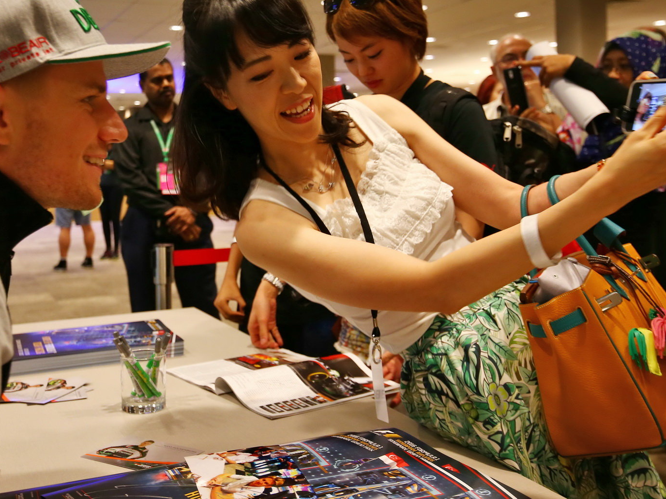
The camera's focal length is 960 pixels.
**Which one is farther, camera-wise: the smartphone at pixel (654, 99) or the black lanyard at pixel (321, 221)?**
The black lanyard.

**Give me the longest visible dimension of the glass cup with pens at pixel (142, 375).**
Approximately 10 cm.

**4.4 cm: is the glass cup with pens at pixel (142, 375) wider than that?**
Yep.

